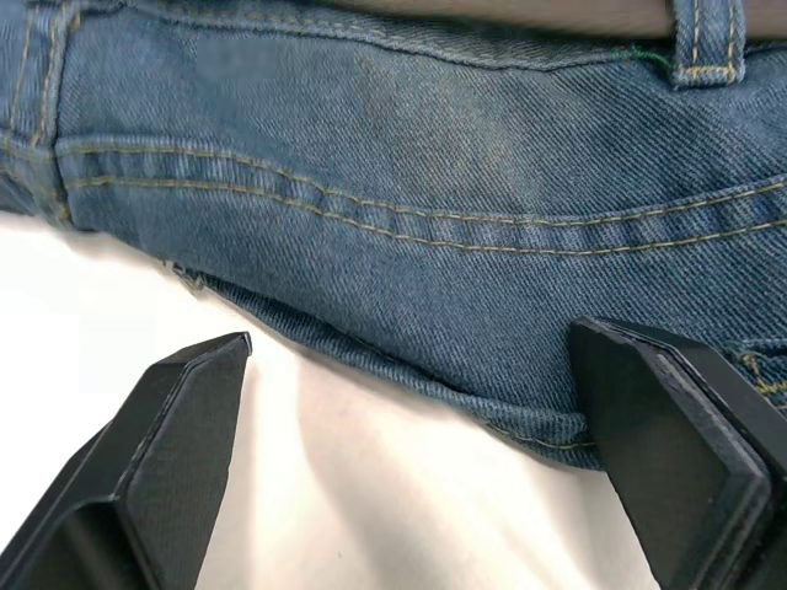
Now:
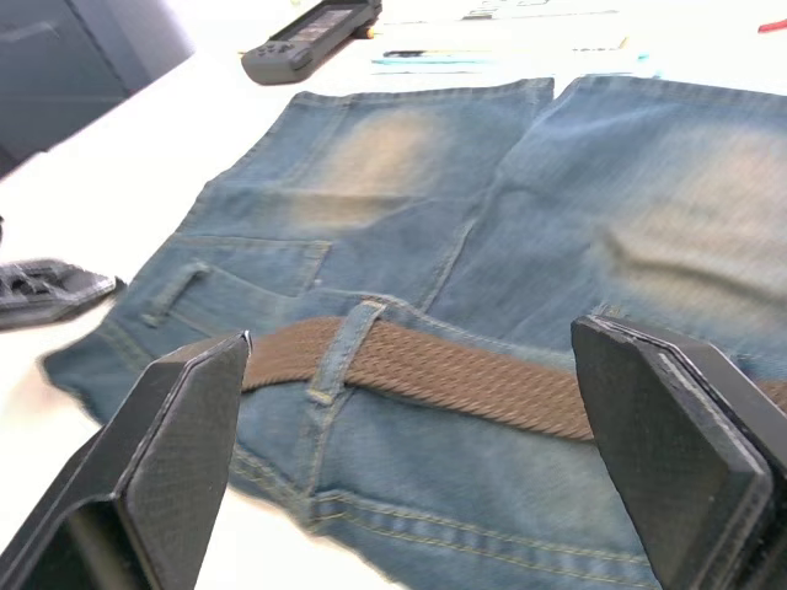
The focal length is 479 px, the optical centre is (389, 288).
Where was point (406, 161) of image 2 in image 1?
out of view
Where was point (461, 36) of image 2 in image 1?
out of view
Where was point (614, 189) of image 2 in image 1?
out of view
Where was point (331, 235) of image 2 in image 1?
out of view
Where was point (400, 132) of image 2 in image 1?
out of view
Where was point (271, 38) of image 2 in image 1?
out of view
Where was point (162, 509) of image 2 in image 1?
on the gripper
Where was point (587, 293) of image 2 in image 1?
out of view
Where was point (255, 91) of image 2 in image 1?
out of view
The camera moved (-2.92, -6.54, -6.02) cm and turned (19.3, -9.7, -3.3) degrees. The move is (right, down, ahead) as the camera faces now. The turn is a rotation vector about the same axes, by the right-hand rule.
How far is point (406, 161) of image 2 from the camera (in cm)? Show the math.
Match in image 1: out of view, so can't triangulate
Depth ~ 35.3 cm
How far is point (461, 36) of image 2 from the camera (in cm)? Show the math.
Match in image 1: out of view, so can't triangulate
Depth ~ 48.0 cm
